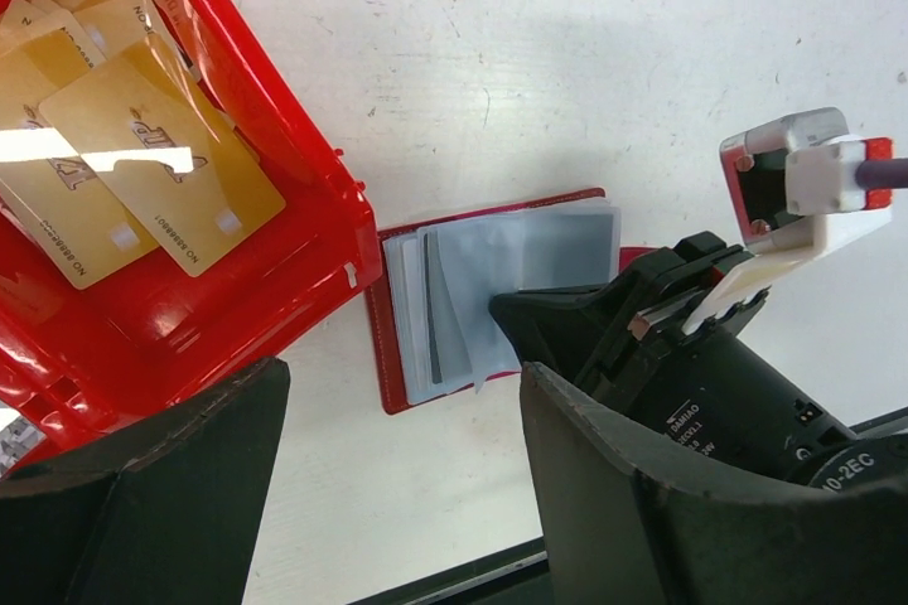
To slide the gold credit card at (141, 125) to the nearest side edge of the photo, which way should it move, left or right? Left
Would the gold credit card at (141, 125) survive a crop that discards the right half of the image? Yes
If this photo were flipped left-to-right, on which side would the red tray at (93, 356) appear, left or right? Right
